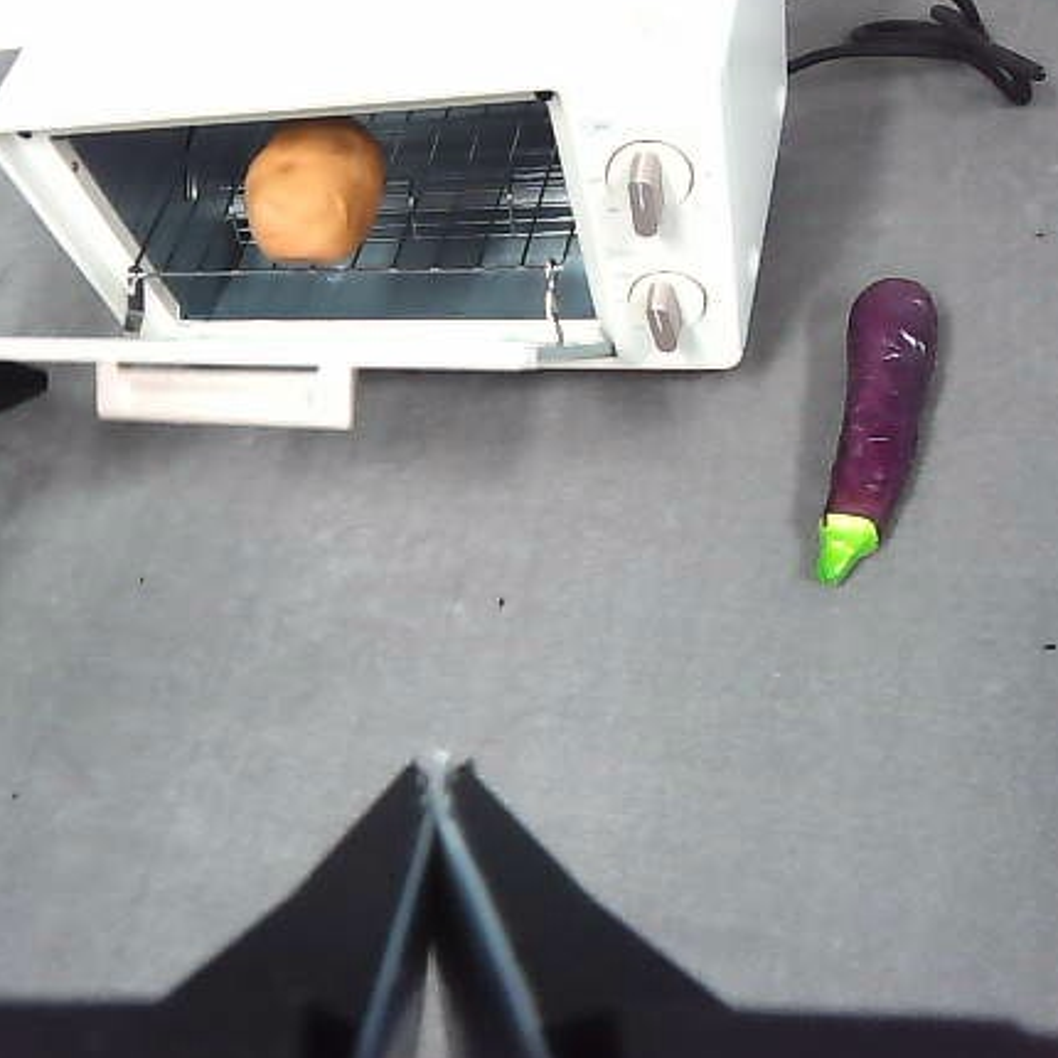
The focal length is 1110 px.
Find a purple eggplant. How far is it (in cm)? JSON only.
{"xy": [882, 407], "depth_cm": 52.7}
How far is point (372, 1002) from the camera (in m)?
0.081
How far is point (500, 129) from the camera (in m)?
0.670
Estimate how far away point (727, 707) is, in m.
0.511
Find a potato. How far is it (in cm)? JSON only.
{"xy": [316, 190], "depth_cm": 52.7}
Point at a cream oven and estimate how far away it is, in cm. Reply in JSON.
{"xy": [697, 89], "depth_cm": 43.6}
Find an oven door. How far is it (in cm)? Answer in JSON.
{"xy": [284, 350], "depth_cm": 60.4}
